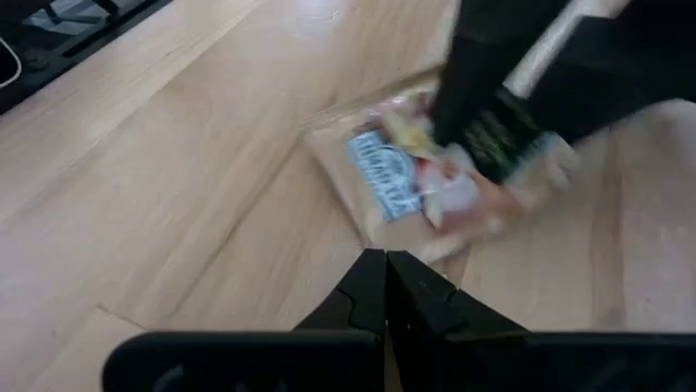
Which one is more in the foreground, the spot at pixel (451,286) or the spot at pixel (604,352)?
spot at pixel (604,352)
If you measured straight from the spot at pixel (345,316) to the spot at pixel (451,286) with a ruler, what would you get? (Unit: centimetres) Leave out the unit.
2.7
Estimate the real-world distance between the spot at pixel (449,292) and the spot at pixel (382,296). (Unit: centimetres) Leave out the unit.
1.4
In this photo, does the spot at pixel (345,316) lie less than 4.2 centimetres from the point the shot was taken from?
No
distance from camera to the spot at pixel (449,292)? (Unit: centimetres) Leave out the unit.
7.4
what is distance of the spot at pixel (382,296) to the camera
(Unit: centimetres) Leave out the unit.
7.3
